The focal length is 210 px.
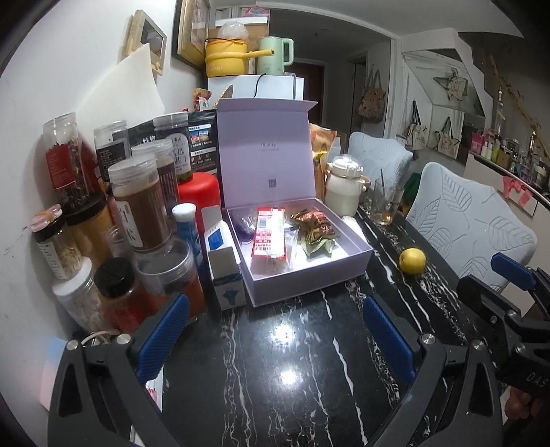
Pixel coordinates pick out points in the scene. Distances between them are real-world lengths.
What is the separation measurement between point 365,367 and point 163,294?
11.06 inches

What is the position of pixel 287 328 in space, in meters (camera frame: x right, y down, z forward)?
(0.019, 0.138, 0.280)

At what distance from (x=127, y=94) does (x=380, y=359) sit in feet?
2.235

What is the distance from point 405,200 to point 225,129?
2.241m

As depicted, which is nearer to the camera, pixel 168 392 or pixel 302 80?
pixel 168 392

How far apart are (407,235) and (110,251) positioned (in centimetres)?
65.7

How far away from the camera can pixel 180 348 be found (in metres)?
0.239

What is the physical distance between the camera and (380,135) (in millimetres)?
1896

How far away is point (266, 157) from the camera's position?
1.490 feet

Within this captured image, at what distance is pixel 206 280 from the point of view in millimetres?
333

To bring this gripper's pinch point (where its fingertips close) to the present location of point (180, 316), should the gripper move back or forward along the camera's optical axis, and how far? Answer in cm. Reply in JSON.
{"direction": "back", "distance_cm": 3.3}

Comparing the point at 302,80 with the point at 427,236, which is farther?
the point at 302,80

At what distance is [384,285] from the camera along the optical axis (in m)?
0.349

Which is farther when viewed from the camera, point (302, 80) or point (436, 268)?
point (302, 80)

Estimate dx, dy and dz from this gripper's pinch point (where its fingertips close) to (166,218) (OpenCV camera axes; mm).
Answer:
(-130, -52, 102)

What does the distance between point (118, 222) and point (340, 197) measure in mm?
477

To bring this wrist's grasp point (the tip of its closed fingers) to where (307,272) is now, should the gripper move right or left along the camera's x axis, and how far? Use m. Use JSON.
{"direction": "right", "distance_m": 0.051}

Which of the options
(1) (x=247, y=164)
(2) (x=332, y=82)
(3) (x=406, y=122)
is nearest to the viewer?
(1) (x=247, y=164)

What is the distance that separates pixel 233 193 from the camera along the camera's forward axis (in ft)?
1.465

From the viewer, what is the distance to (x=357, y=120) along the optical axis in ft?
8.699

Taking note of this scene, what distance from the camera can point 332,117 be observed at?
10.726ft

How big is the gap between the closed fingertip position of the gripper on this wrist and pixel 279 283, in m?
0.176

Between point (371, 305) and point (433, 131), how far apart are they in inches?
105.58

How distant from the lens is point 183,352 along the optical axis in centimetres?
23.4

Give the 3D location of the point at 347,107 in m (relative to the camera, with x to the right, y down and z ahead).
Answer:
(1.177, -2.002, 2.792)

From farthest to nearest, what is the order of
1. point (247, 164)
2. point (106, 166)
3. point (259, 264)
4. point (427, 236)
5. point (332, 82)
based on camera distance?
point (332, 82) > point (427, 236) > point (247, 164) > point (259, 264) > point (106, 166)

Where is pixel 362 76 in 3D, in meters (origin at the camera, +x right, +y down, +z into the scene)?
(1.294, -2.289, 2.268)
